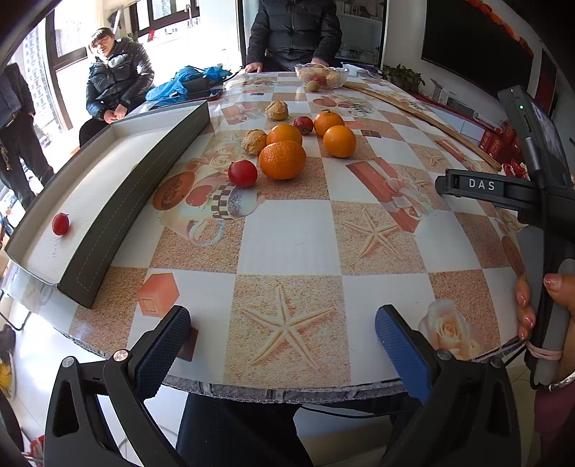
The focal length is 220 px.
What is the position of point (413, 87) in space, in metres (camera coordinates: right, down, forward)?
(1.300, -1.561, 1.467)

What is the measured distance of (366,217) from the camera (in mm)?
158

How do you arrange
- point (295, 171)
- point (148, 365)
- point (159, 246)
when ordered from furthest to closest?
point (295, 171) > point (159, 246) > point (148, 365)

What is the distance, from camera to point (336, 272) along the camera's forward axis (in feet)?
0.426

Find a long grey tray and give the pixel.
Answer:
(119,190)

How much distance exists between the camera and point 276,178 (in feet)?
0.561

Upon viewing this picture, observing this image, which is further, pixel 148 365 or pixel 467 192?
pixel 467 192

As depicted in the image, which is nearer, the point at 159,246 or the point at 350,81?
the point at 159,246

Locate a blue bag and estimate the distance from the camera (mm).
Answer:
(169, 88), 391 mm

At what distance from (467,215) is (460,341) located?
13.2 cm

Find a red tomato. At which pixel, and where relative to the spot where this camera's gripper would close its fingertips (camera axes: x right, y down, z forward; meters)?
(243,173), offset (-0.030, -0.090, 0.034)

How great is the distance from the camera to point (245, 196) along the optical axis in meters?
0.171

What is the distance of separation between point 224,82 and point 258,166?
0.466 m

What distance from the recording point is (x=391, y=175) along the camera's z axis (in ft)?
0.630

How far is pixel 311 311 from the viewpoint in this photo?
115 millimetres

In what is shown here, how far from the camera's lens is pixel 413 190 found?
0.179m

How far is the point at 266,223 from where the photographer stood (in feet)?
0.503

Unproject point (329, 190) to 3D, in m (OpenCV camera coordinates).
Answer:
(0.038, -0.044, 0.174)

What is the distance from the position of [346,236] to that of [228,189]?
0.103m

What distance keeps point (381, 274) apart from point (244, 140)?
173 millimetres
